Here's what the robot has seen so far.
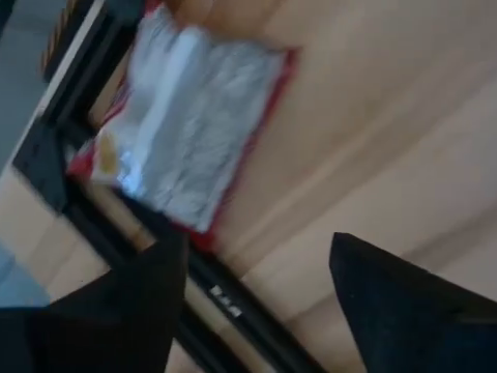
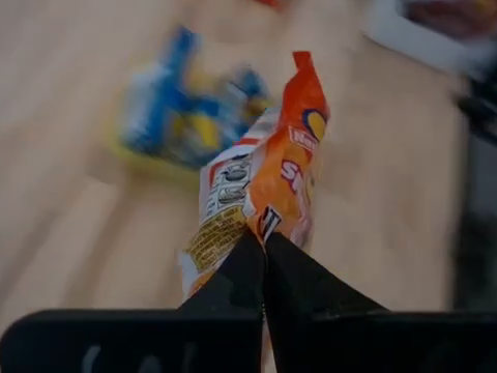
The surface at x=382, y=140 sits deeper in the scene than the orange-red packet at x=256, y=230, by 40.0 cm.
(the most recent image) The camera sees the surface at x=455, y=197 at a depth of 50.1 cm.
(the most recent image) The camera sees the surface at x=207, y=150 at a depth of 30.9 cm.
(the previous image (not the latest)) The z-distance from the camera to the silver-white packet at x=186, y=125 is 17.5 cm.
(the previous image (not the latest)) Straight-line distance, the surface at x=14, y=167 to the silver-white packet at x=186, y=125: 14.9 cm.
